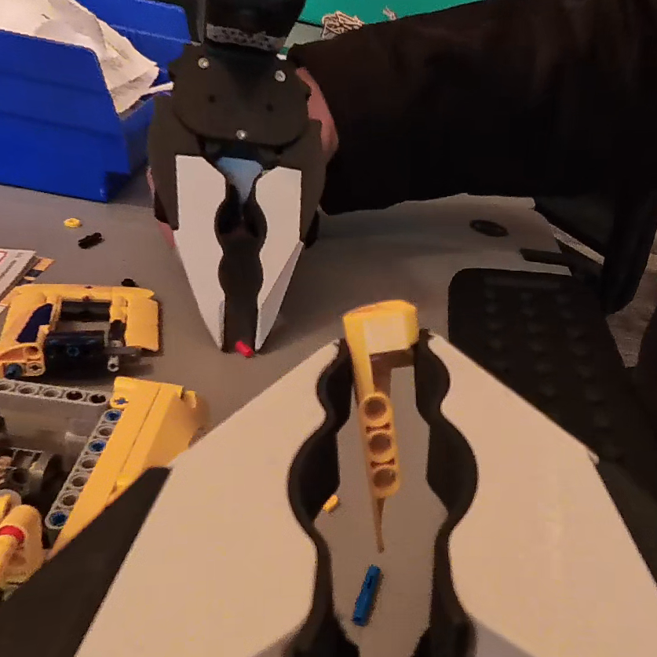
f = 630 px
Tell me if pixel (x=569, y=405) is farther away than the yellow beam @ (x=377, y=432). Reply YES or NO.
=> YES
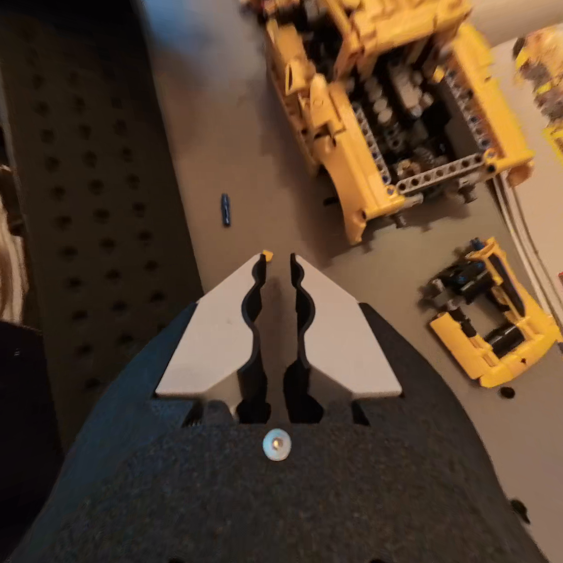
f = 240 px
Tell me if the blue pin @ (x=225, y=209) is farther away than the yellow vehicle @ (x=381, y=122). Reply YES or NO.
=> YES
